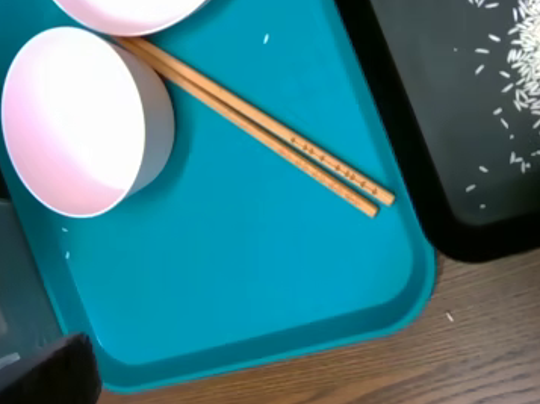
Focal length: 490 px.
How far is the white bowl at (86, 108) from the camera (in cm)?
33.9
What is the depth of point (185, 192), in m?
0.345
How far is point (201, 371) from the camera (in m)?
0.351
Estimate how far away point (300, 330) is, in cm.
32.7
